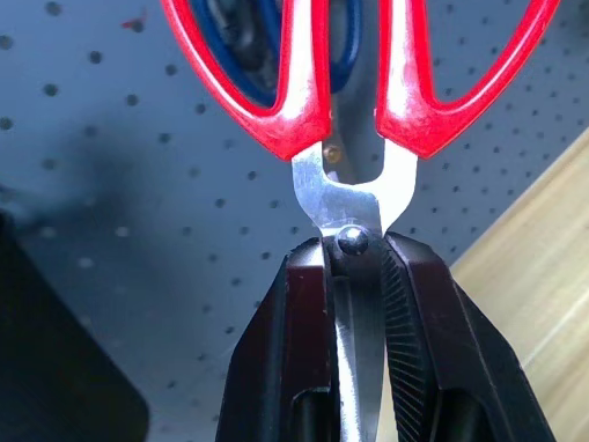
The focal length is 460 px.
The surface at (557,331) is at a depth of 296 mm.
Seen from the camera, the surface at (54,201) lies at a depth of 214 mm.
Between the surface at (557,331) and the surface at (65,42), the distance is 328 mm.
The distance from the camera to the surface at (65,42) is 192 mm.
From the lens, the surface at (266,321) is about 73 mm away.
